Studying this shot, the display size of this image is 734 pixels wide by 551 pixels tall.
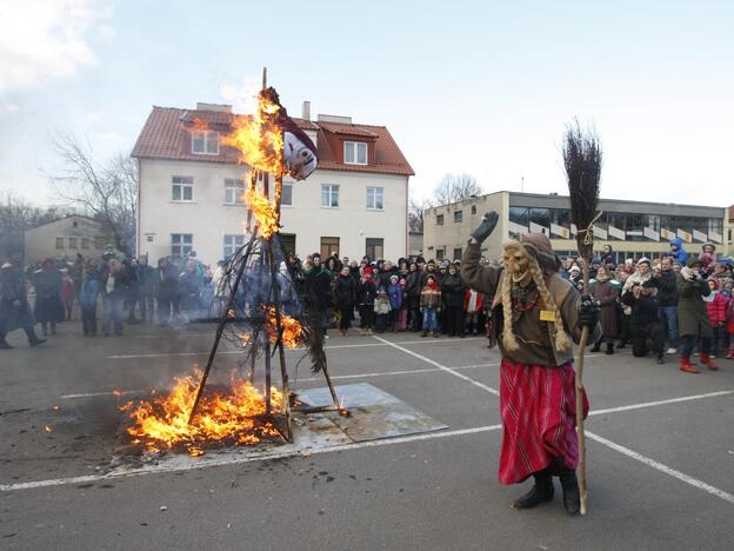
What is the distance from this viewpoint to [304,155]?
550 cm

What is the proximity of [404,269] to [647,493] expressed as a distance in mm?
10325

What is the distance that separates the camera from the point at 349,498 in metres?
3.77

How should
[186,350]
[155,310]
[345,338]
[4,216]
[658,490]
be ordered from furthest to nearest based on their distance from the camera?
[4,216]
[155,310]
[345,338]
[186,350]
[658,490]

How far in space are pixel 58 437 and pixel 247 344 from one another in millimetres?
2017

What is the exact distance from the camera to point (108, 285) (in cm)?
1223

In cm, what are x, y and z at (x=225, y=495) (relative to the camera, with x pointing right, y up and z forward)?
(-107, -165, 385)

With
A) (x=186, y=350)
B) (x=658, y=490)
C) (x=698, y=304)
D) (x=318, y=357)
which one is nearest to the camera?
(x=658, y=490)

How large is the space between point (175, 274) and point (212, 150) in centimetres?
762

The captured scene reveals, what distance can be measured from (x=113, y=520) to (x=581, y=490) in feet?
10.7

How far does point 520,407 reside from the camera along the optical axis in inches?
141

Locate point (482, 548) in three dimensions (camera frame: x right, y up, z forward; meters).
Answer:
(0.72, -1.68, 3.10)

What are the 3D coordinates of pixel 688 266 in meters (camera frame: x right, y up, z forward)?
(5.60, 0.15, 8.60)

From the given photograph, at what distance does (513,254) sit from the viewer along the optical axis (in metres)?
3.70

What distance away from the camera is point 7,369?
327 inches

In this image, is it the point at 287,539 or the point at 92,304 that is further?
the point at 92,304

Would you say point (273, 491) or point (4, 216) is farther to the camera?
point (4, 216)

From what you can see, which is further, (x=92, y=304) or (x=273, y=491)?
(x=92, y=304)

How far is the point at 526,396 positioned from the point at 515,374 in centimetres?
17

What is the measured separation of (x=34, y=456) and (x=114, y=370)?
3.65 m

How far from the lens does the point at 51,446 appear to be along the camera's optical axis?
4.85 m

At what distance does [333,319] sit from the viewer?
13.1 metres

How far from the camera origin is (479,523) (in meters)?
3.40
